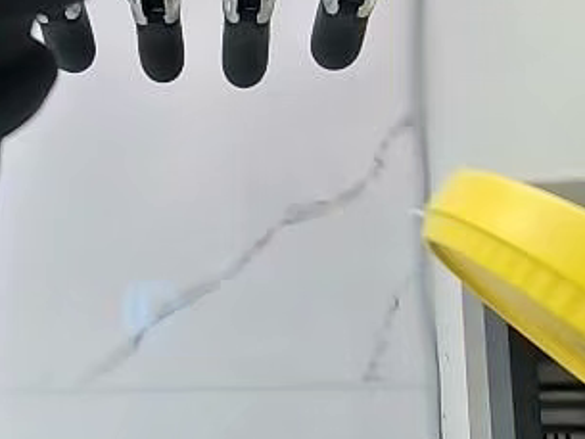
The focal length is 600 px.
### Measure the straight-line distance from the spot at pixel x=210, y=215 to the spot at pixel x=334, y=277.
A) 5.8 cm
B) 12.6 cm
B) 12.6 cm

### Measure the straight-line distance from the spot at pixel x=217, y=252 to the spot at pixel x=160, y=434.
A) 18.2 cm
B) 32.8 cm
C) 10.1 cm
A) 18.2 cm

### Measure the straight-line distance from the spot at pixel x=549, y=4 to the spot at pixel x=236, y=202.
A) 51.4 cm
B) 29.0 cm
B) 29.0 cm

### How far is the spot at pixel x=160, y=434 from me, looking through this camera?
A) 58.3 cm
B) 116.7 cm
A) 58.3 cm

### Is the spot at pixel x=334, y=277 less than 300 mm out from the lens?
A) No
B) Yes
A) No

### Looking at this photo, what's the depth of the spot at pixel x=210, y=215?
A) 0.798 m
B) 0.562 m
B) 0.562 m

